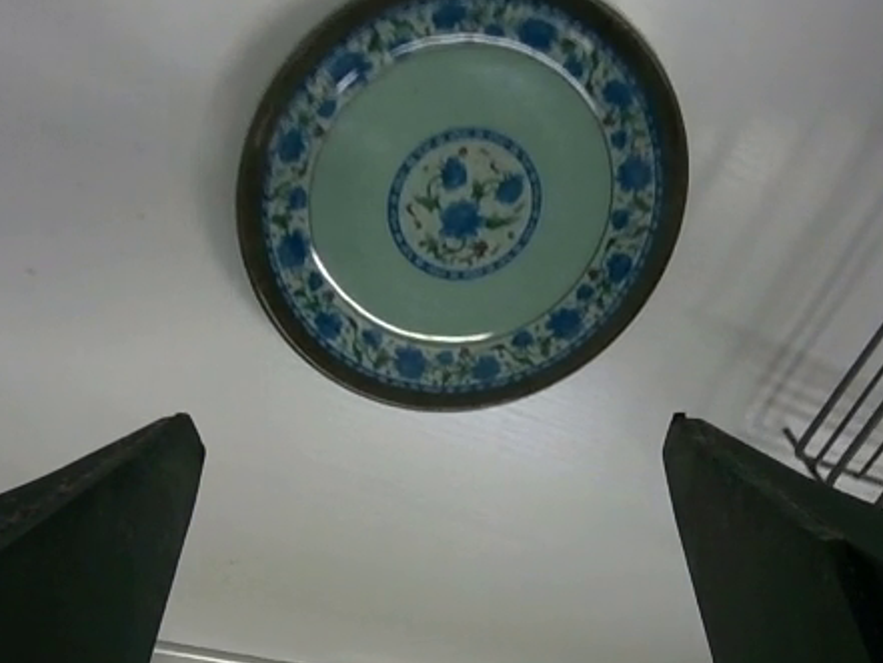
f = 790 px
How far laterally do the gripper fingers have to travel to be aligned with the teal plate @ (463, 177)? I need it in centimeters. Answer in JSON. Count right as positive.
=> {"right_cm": 0.8}
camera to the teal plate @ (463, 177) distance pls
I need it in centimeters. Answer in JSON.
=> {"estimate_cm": 26.3}
